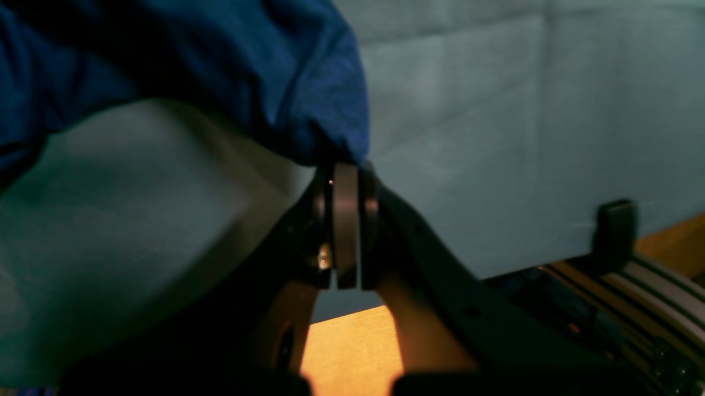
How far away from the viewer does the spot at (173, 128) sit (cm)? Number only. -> 14.1
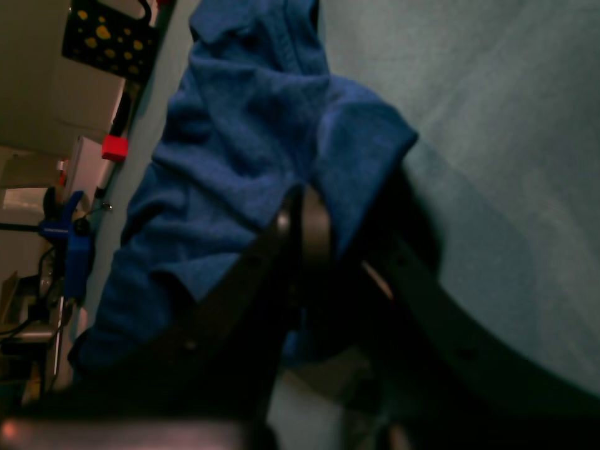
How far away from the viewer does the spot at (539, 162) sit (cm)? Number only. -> 8.5
